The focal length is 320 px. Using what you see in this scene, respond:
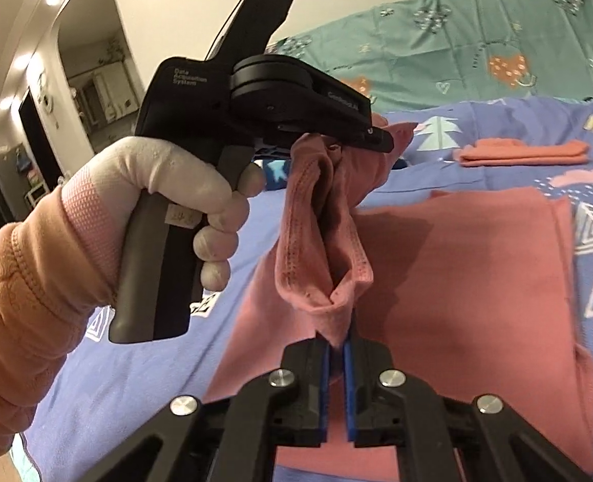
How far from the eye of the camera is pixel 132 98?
11.687 feet

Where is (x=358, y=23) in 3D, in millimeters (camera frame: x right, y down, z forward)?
(215, -846, 997)

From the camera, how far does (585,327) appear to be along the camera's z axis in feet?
0.440

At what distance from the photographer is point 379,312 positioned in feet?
0.707

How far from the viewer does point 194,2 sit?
4.269 ft

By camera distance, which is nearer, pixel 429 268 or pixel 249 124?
pixel 249 124

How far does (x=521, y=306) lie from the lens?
6.59 inches

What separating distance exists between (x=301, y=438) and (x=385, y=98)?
1140mm

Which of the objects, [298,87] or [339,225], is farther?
[339,225]

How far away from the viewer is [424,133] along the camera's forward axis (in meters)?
0.610

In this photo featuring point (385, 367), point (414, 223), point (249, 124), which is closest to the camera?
point (385, 367)

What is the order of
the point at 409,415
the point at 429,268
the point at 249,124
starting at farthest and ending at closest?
the point at 429,268, the point at 249,124, the point at 409,415

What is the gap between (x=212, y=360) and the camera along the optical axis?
246 mm

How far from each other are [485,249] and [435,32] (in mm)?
1036

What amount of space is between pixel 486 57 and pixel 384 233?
973 millimetres

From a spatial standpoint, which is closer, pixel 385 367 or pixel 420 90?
pixel 385 367

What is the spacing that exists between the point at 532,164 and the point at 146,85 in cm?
215.8

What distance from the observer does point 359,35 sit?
3.291ft

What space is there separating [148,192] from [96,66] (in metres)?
4.249

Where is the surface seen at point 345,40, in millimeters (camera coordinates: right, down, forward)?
(171, -783, 1037)

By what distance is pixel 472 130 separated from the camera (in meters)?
0.576

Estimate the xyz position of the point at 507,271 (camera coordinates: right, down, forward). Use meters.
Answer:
(0.156, 0.024, 0.196)

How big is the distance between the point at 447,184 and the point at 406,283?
0.611 ft
